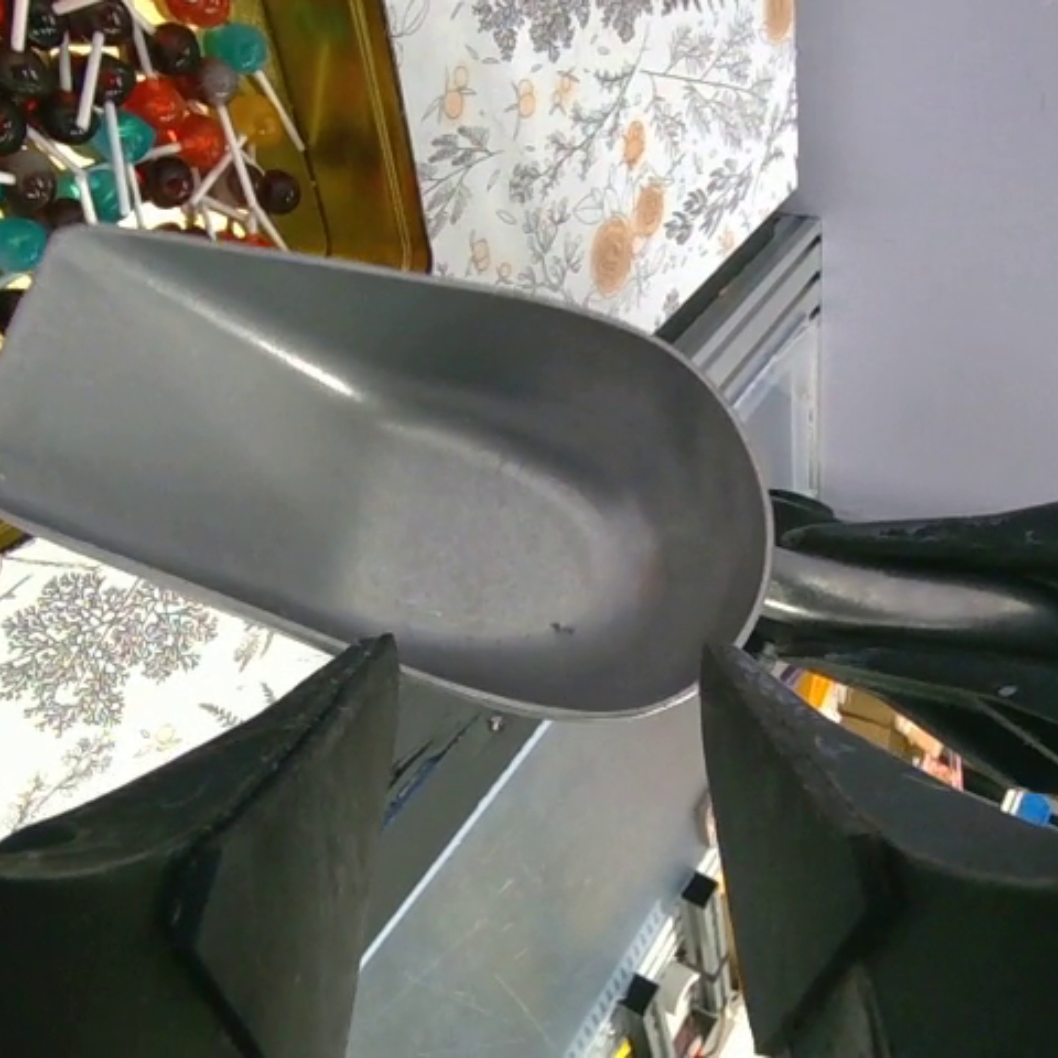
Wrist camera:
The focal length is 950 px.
Planning a pinch grasp on the silver metal scoop near (373, 450): how wide is it?
Answer:
My estimate is 72mm.
how long is the thing, the silver metal scoop near (373, 450)
Answer:
Estimated 137mm.
Camera distance of the silver metal scoop near (373, 450)?
Answer:
That's 188mm.
